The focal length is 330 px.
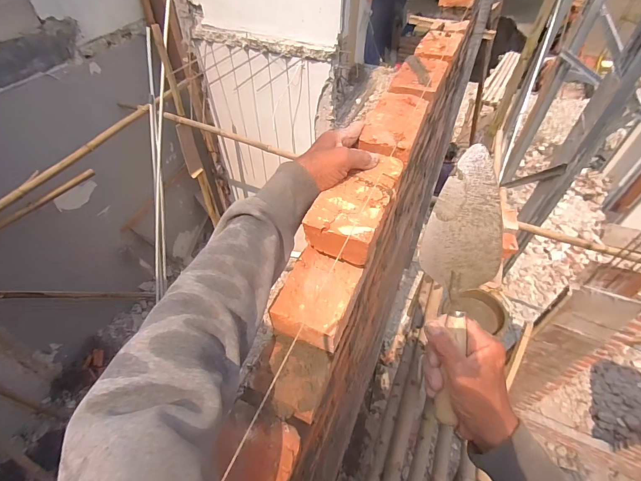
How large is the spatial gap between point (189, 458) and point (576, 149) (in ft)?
8.97

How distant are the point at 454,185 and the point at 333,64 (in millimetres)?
2332

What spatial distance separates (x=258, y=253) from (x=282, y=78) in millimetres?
2623

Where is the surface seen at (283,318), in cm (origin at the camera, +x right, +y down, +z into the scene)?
(-3.9, 8.1, 35.6)

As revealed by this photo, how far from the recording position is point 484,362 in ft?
1.20

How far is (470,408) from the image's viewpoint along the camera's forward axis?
35.0cm

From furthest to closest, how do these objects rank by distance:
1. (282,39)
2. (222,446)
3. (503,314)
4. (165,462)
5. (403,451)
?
(282,39) > (503,314) > (403,451) > (222,446) > (165,462)

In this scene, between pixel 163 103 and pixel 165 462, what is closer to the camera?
pixel 165 462

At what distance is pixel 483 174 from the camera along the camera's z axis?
412 mm

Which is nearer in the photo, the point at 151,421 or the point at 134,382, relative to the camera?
the point at 151,421

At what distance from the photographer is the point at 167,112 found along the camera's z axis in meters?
2.56

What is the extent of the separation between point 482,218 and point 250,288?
0.30 meters

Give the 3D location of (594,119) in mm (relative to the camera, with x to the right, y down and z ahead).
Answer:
(1650, -734, 2006)

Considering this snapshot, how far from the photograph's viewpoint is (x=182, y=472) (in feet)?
0.65

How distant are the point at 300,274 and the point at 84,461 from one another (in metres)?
0.24

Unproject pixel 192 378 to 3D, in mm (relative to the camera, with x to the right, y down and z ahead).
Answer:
(-94, 99, 246)

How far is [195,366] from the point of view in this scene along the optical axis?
250 millimetres

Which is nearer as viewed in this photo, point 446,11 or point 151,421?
point 151,421

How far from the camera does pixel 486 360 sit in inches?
14.39

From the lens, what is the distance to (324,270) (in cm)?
39.4

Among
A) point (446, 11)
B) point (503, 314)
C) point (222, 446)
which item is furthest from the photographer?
point (503, 314)

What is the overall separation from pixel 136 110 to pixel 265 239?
263.0 cm

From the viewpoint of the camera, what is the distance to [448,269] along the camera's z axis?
434 mm
